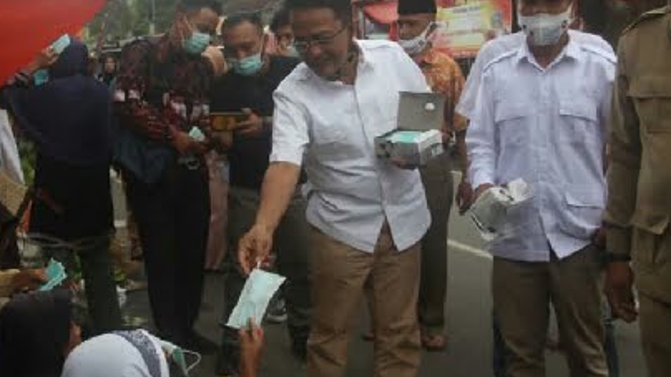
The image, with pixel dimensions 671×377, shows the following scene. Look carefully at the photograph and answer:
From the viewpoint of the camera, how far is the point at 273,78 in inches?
197

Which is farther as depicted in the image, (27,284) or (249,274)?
(27,284)

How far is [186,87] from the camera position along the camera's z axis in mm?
4888

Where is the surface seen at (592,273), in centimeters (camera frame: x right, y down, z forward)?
(101, 33, 351)

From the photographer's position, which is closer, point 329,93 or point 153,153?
point 329,93

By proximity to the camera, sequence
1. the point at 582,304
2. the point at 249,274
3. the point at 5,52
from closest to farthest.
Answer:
the point at 249,274, the point at 582,304, the point at 5,52

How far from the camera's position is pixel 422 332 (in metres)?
5.24

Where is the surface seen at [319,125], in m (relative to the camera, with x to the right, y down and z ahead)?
(-0.07, -0.26, 3.57)

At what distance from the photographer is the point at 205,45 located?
194 inches

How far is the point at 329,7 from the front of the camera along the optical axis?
3482 mm

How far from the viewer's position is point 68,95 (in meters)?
4.79

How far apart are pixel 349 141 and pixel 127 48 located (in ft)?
6.13

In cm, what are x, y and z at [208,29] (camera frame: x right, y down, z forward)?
(-73, -91, 494)

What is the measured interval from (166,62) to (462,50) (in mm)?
12340

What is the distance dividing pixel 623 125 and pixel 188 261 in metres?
2.85

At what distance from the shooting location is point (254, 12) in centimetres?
511

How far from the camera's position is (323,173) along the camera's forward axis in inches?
144

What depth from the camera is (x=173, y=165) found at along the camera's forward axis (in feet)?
15.9

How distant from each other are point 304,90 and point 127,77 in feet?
5.10

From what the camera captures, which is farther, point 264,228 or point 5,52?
point 5,52

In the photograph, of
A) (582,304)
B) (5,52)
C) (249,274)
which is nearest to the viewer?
(249,274)

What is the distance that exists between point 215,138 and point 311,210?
127 cm

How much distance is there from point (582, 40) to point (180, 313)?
2.78 m
